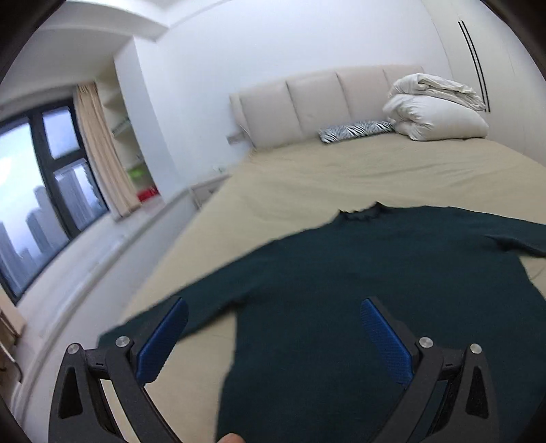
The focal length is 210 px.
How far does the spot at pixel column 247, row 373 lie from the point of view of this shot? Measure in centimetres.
Approximately 21.2 cm

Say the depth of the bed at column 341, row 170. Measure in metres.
Approximately 0.784 m

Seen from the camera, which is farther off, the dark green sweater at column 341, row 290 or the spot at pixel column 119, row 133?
The spot at pixel column 119, row 133

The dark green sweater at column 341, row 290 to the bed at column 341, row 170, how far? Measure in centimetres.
Approximately 63.1 cm

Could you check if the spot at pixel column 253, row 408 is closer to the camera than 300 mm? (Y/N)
Y

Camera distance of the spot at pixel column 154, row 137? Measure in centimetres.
Approximately 209.6 cm

